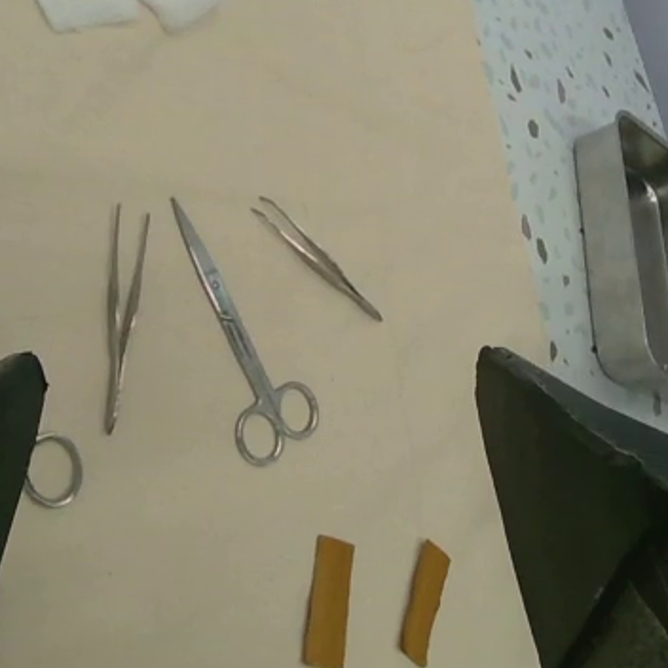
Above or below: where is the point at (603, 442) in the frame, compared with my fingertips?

below

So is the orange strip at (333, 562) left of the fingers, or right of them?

right

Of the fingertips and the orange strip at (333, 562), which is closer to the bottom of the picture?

the orange strip at (333, 562)

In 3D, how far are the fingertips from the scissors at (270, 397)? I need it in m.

approximately 0.223 meters

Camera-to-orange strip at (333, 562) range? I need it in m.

approximately 0.358 meters

